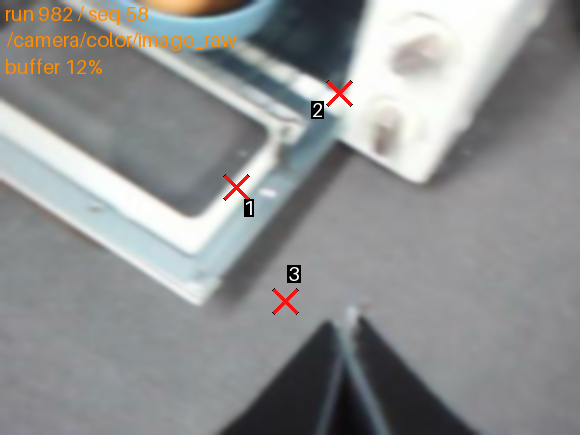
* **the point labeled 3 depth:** 20.0 inches
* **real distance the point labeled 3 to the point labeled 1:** 3.1 inches
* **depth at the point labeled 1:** 19.5 inches
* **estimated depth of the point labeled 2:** 20.6 inches
